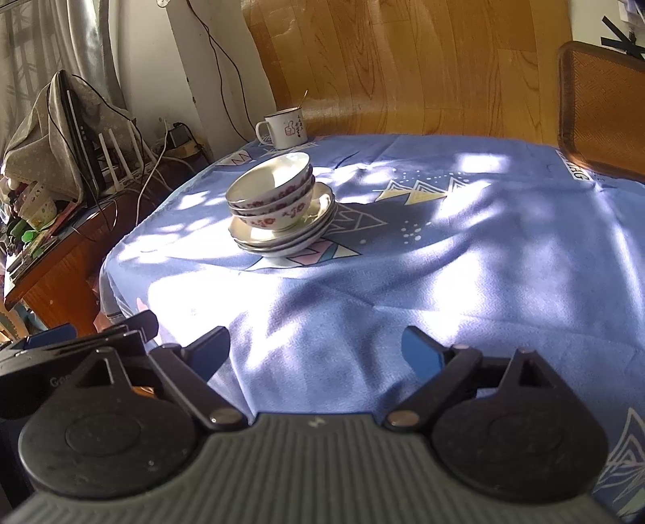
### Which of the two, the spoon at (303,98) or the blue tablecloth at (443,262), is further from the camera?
The spoon

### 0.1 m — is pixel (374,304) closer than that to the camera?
No

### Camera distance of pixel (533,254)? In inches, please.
8.5 in

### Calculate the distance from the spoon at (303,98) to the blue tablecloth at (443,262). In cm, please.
66.0 cm

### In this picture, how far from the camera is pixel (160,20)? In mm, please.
563 mm

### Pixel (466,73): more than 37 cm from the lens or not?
Yes

